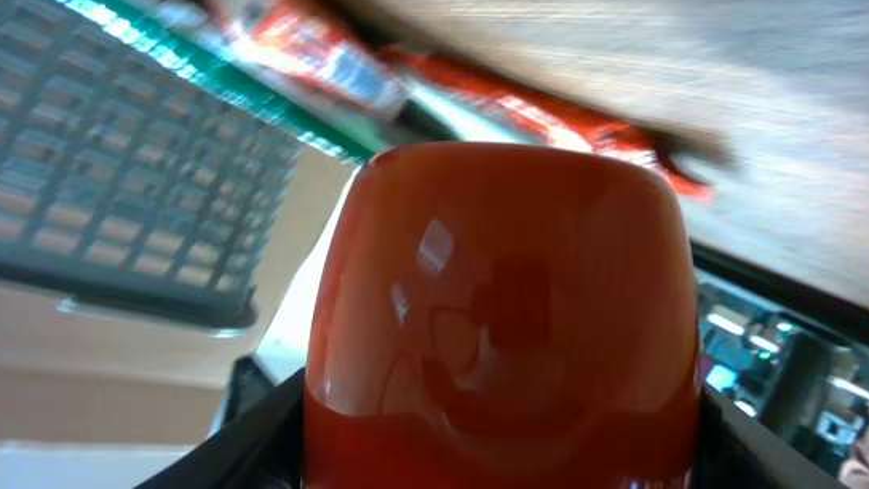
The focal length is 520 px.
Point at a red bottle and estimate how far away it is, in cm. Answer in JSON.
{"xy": [503, 360], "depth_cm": 6.8}
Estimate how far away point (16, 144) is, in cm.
38.4
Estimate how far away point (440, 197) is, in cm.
7.3
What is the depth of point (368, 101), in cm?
21.4
